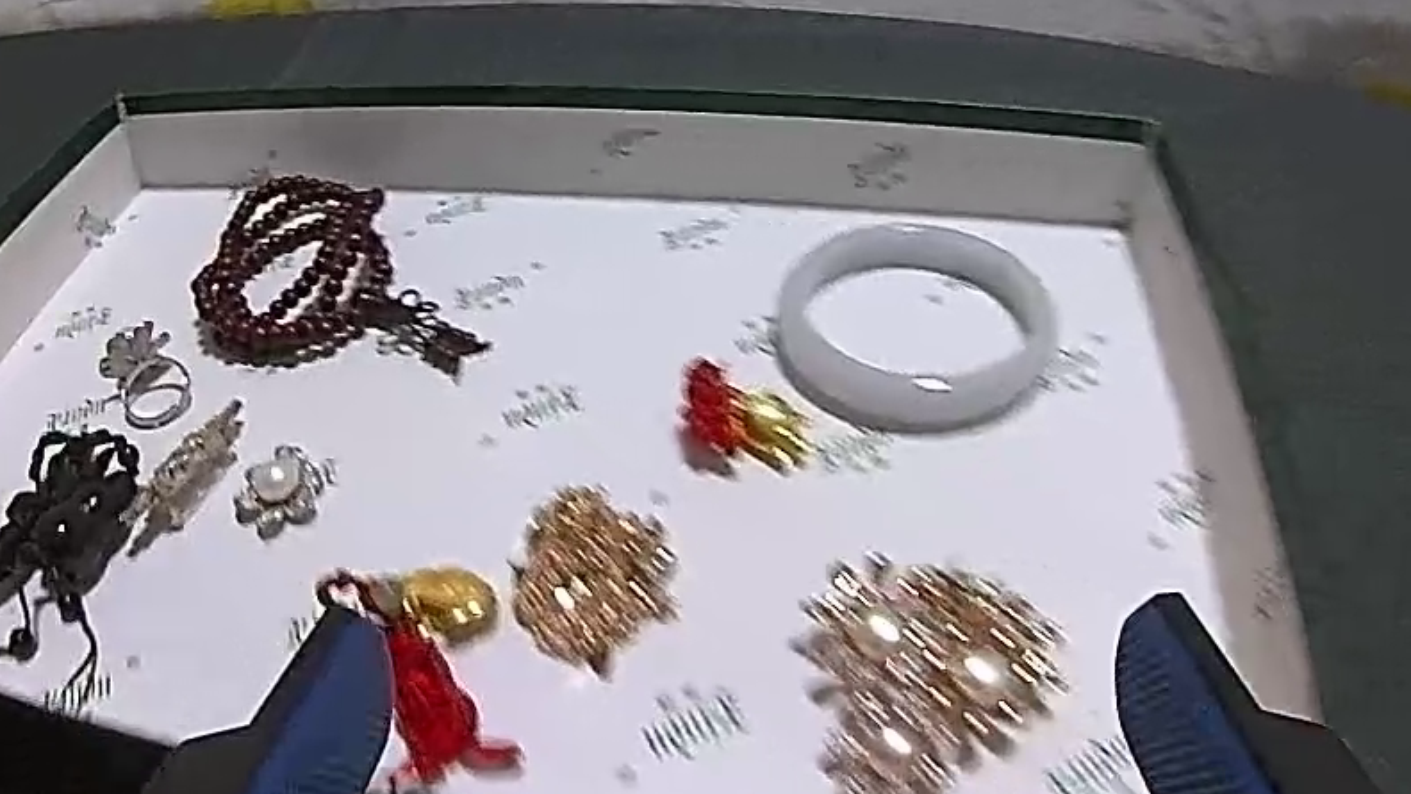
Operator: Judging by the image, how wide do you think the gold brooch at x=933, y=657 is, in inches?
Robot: 1.7
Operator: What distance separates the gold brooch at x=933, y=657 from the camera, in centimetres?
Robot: 18.9
